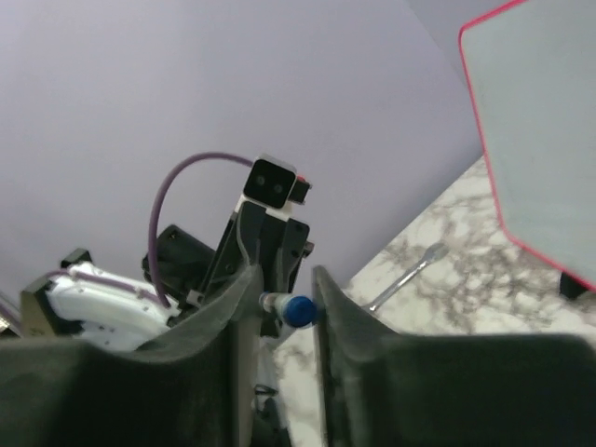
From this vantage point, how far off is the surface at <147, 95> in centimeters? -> 71.6 centimetres
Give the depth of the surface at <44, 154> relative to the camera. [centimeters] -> 69.6 centimetres
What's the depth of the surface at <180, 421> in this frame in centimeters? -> 6.7 centimetres
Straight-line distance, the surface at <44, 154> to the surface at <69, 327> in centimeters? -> 40.6 centimetres
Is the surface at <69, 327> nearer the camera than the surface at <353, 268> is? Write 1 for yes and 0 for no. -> 1
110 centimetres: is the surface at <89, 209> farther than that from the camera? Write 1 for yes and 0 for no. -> 0
